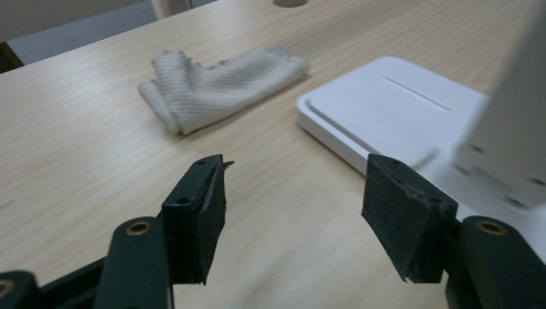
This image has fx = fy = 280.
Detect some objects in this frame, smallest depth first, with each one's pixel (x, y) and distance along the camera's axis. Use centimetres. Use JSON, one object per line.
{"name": "white plastic cutting board", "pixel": [404, 111], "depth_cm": 19.4}
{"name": "white cloth", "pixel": [188, 97], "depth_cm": 20.5}

